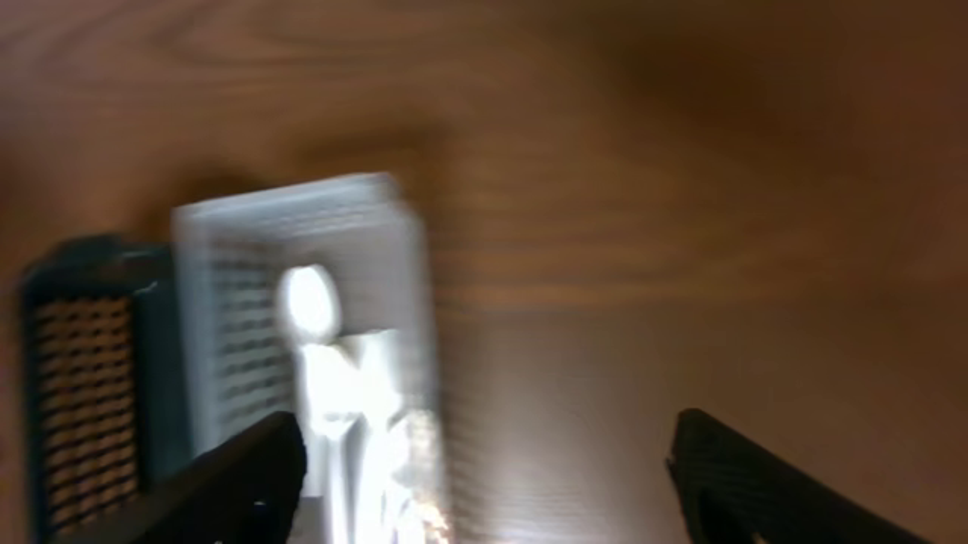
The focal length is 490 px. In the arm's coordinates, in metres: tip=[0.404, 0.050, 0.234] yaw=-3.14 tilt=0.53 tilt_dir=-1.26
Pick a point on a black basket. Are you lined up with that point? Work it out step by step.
Black basket: at (109, 443)
Spot straight below the gripper: (544, 346)
Error right in the image ~ -0.303 m
Error up in the image ~ -0.074 m
Image right, in the arm's axes = (cos(yaw), sin(yaw)) = (cos(-3.14), sin(-3.14)) = (-1.000, -0.002)
Image up, in the arm's axes = (-sin(yaw), cos(yaw)) = (0.002, -1.000)
Move = error right * image right + error up * image up = -0.303 * (-1.000, -0.002) + (-0.074) * (0.002, -1.000) = (0.303, 0.075) m
Target = tip + move = (0.404, 0.050) + (0.303, 0.075) = (0.707, 0.125) m
Distance to move = sqrt(0.303**2 + 0.075**2) = 0.312 m
Lined up (within 0.02 m)? 0.312 >= 0.02, so no
